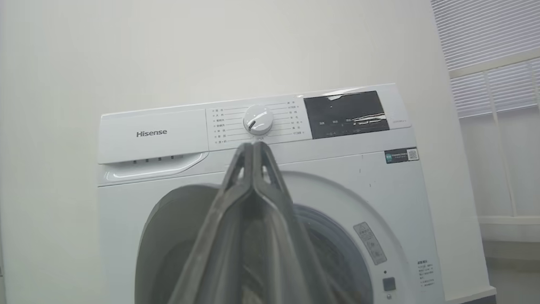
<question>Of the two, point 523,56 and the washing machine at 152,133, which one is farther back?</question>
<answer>point 523,56</answer>
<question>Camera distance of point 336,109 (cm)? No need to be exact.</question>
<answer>52 cm</answer>
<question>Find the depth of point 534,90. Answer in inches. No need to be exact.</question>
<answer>52 in</answer>
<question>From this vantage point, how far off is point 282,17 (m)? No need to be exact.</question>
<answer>1.15 m</answer>
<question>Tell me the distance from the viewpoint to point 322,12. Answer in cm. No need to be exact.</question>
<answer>117 cm</answer>
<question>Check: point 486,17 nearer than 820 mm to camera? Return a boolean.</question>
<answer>false</answer>
